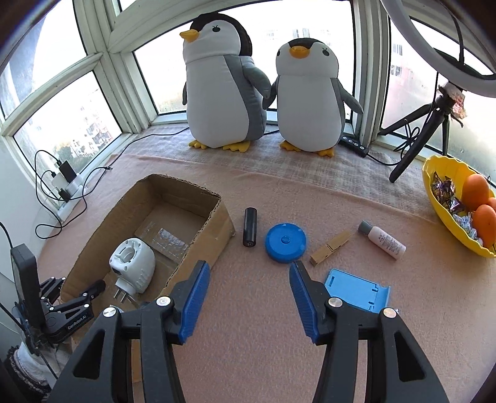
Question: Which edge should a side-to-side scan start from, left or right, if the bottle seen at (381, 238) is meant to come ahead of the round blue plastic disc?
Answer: Right.

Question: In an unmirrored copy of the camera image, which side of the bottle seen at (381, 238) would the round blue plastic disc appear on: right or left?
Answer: Left.

